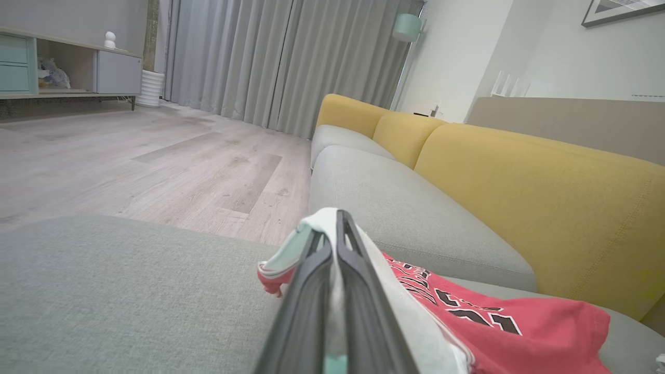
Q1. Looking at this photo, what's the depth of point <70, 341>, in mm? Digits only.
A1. 168

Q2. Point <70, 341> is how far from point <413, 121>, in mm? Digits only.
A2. 1901

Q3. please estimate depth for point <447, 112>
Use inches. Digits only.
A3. 77.3

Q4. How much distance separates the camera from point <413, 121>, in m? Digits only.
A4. 1.790

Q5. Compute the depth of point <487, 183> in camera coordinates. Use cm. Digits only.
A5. 95.3

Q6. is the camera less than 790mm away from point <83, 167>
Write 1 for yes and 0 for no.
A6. 0

